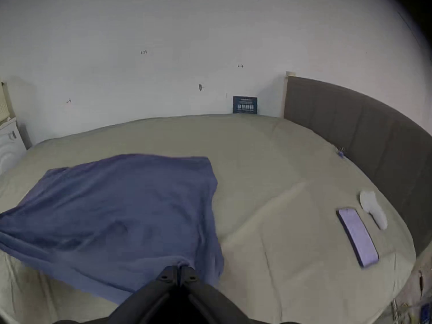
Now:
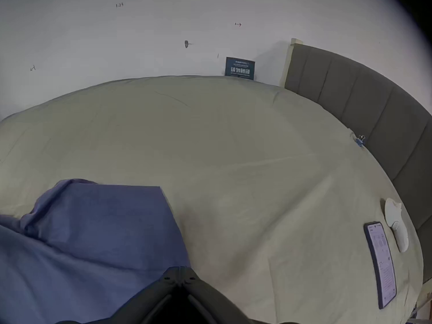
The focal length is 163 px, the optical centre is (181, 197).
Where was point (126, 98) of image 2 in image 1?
[159, 136]
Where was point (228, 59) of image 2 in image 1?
[235, 97]
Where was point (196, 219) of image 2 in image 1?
[215, 206]
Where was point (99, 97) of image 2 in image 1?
[135, 133]
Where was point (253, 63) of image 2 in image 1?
[256, 99]
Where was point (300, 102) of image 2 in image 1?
[293, 130]
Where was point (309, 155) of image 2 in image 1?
[290, 170]
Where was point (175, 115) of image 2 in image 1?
[198, 150]
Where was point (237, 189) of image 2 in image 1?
[238, 191]
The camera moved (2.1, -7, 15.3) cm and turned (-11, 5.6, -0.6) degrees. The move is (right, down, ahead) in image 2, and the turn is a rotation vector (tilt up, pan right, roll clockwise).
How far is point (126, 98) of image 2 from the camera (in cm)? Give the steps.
Same point in image 1: (159, 136)
Lens distortion: too large to triangulate
Depth ≈ 44.5 cm
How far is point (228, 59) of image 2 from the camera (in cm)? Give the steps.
Same point in image 1: (235, 97)
Lens distortion: too large to triangulate
Depth ≈ 66.1 cm
